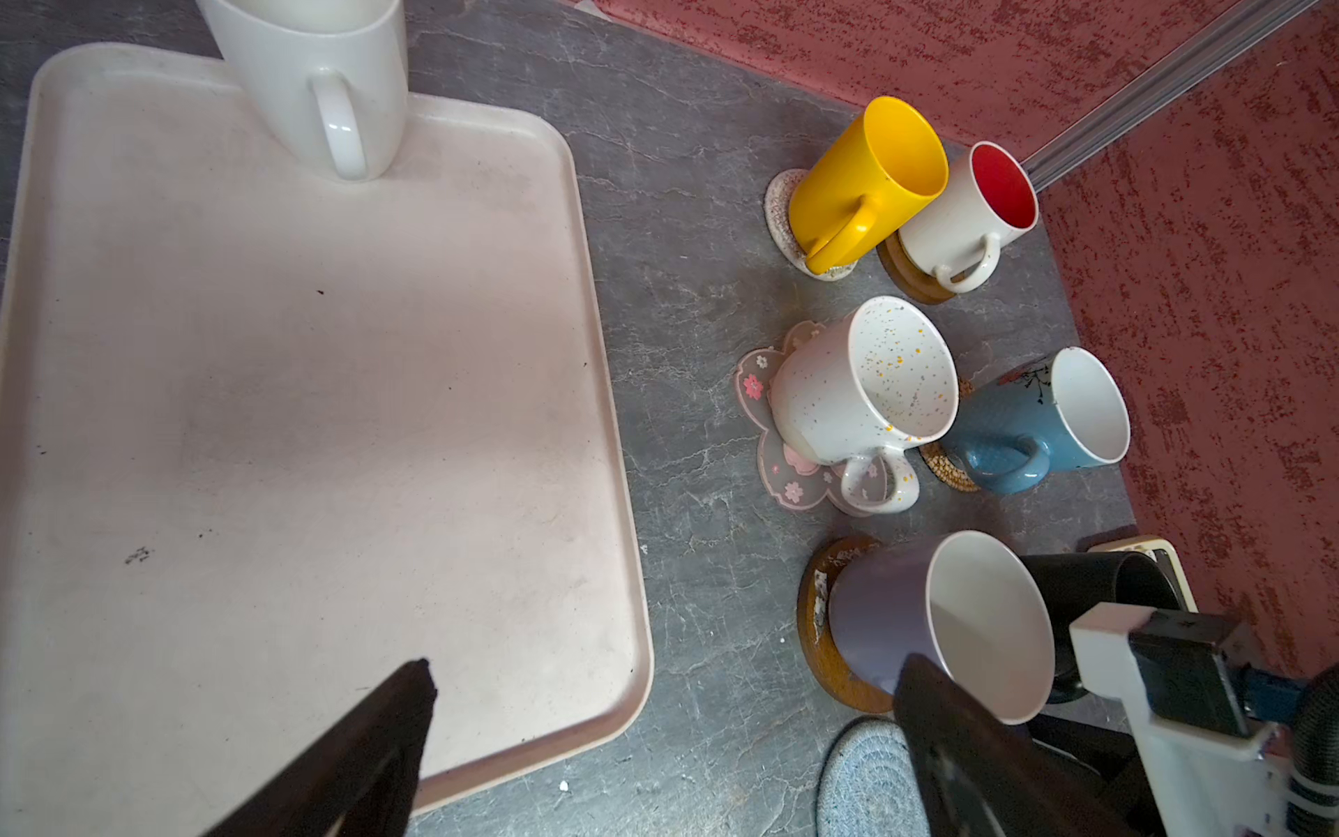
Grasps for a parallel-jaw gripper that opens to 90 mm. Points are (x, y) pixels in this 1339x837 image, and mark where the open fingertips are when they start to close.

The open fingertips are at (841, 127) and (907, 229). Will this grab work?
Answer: Yes

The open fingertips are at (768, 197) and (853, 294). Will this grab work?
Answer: No

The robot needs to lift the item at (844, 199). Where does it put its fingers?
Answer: [[830, 137], [907, 231]]

